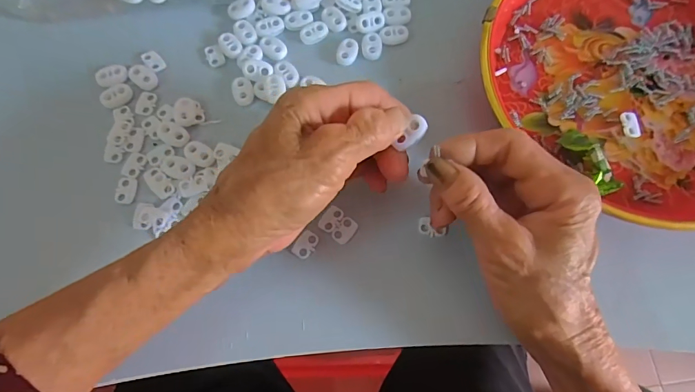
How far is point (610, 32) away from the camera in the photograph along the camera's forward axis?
300 millimetres

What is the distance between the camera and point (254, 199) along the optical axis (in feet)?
0.59

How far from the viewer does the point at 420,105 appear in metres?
0.29

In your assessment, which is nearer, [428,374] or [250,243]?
[250,243]

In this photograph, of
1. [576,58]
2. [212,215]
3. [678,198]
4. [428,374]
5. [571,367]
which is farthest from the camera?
[428,374]

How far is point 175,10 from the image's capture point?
0.31m

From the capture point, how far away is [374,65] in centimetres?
30.1

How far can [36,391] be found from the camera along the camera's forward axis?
0.18 meters

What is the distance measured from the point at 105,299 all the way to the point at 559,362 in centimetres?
22.2

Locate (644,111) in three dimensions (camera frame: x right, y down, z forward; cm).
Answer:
(20.7, -5.9, 28.2)

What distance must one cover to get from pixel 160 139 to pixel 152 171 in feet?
0.08

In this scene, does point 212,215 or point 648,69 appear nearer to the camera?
point 212,215

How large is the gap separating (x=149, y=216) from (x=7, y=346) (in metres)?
0.10

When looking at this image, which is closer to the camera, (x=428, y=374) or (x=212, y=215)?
(x=212, y=215)

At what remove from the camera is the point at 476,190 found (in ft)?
0.67

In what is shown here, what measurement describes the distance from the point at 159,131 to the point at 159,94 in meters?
0.03

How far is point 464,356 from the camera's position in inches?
16.89

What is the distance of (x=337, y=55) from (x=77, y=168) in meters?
0.22

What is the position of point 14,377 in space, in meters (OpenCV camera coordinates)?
(-0.145, 0.079, 0.176)

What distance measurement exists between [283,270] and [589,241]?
0.17 metres

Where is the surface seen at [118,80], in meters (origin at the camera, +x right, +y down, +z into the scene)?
(-0.164, -0.083, 0.290)

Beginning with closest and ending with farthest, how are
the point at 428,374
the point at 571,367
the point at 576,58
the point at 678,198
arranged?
the point at 571,367 → the point at 678,198 → the point at 576,58 → the point at 428,374

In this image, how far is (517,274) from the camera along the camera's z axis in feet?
0.64
